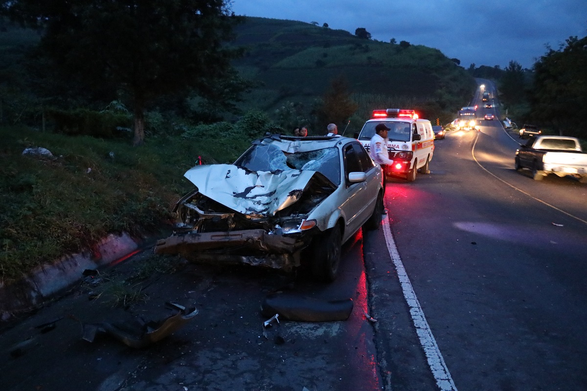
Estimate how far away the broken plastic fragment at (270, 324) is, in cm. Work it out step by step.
Opposite edges: (278, 314), (262, 334)
True size ≈ 25.3 cm
Apparent size = sqrt((278 - 262)^2 + (334 - 314)^2) = 26 px
Focal length ≈ 460 px
Distance = focal length * true size / apparent size = 460 * 25.3 / 26 = 447.6 cm
